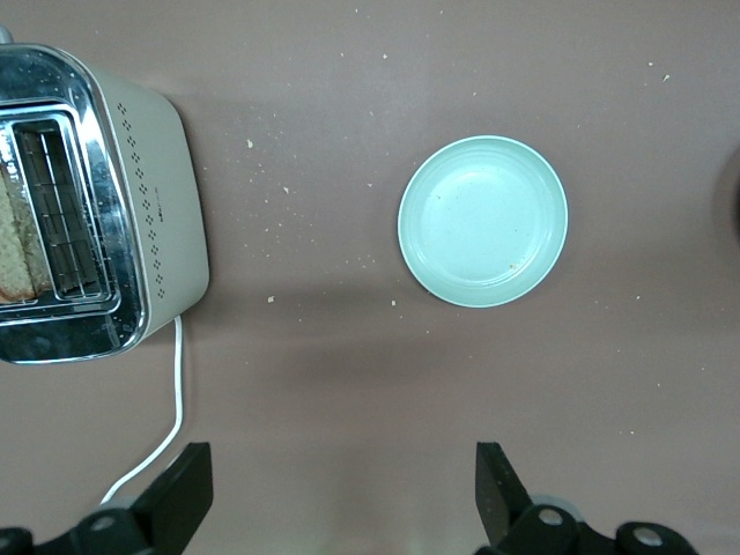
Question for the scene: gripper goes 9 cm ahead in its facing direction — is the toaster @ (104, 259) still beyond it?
yes
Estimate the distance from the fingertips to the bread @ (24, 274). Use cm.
About 32.9 cm.
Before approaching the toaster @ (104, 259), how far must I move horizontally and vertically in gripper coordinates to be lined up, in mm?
Aligning the claw with the toaster @ (104, 259) in the gripper frame takes 205 mm left and 64 mm up.
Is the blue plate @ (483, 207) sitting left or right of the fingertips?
Right for the blue plate @ (483, 207).
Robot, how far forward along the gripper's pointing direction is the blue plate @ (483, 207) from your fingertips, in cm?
The blue plate @ (483, 207) is 37.7 cm ahead.
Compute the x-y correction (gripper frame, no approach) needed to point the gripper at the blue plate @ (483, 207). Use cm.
The gripper should go 14.0 cm right and 11.8 cm up.
